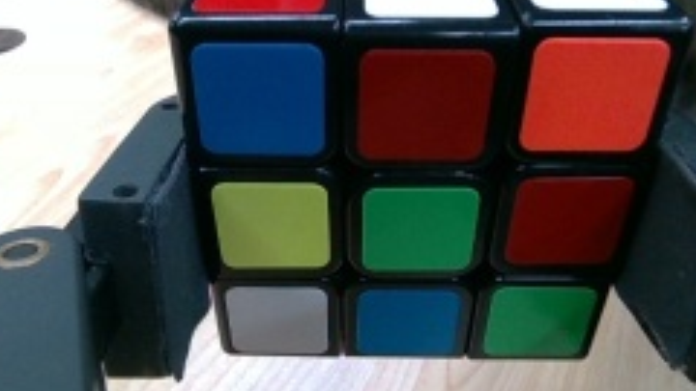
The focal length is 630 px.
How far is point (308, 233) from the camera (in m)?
0.09
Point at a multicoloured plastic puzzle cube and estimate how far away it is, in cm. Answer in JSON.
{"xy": [430, 47], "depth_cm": 7.2}
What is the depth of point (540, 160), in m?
0.08
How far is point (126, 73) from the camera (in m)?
0.41
